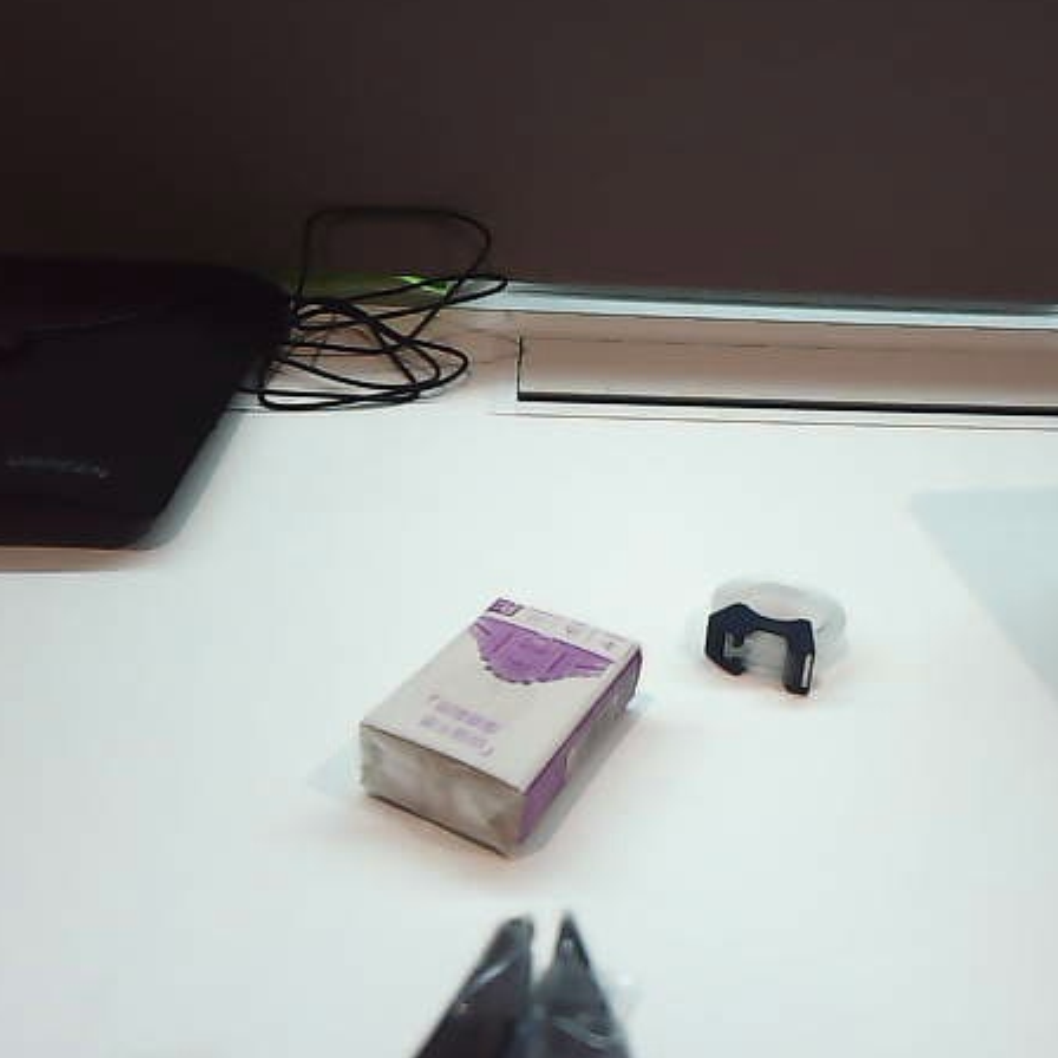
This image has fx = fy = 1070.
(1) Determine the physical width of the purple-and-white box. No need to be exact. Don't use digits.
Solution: Fifty-eight millimetres.
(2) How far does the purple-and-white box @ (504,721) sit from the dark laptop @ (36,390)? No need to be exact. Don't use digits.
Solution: Three hundred four millimetres.
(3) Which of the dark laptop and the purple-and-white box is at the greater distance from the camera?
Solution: The dark laptop.
